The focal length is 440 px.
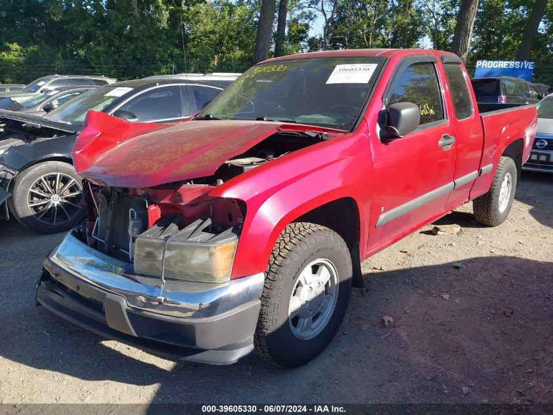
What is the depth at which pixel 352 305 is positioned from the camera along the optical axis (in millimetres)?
3552

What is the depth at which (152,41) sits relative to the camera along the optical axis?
77.3ft

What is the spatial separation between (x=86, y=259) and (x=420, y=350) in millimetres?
2259

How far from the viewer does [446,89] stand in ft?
12.8

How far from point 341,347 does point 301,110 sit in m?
1.81

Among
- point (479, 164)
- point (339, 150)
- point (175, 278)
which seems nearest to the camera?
point (175, 278)

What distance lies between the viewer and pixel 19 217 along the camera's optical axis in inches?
193

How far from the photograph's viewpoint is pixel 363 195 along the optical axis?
297 centimetres

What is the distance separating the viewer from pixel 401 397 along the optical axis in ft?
8.35

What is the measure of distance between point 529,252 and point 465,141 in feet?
4.94

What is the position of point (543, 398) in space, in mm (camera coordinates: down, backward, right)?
(1098, -2512, 1538)

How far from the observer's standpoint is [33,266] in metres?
4.27

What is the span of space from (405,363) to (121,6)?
25.7 m

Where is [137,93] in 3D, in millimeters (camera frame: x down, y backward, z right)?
(-1508, -5775, -1833)

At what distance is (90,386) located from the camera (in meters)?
2.64

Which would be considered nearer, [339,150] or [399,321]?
[339,150]

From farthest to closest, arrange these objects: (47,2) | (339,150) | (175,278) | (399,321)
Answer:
(47,2) > (399,321) > (339,150) > (175,278)

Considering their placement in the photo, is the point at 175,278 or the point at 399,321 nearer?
the point at 175,278

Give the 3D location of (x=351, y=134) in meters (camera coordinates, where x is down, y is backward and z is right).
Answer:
(-0.50, -2.97, 0.51)

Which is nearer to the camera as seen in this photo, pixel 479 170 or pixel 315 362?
pixel 315 362

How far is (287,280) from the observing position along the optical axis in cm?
247

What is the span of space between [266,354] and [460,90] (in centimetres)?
317

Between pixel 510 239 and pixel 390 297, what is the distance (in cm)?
215
